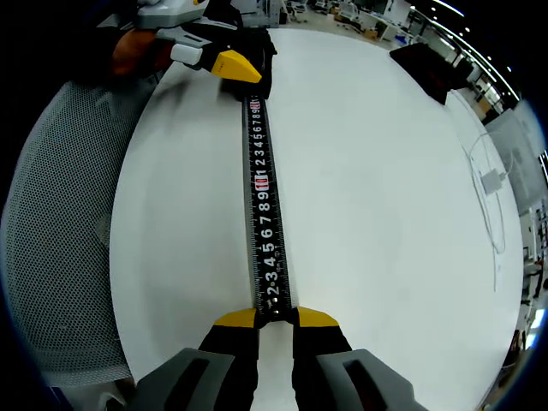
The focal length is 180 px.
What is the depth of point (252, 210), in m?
0.125
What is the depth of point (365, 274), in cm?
13.4
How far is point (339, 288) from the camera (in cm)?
13.1
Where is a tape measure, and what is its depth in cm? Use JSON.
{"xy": [263, 213], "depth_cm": 12.4}
